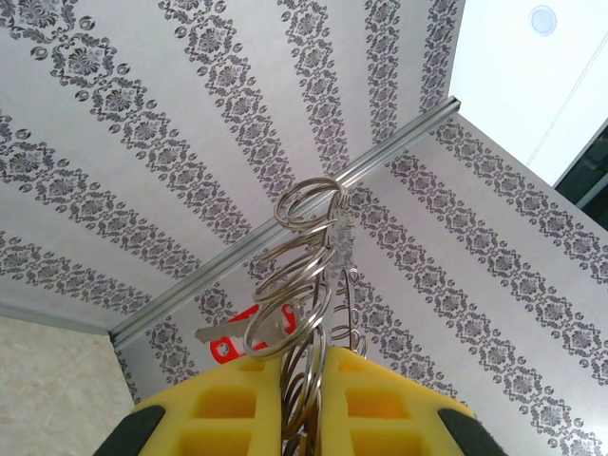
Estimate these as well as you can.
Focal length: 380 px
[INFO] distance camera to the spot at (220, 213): 74 centimeters
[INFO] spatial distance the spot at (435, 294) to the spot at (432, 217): 17 centimeters
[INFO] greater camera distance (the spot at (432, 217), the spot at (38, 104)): the spot at (432, 217)
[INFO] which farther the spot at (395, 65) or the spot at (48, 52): the spot at (395, 65)
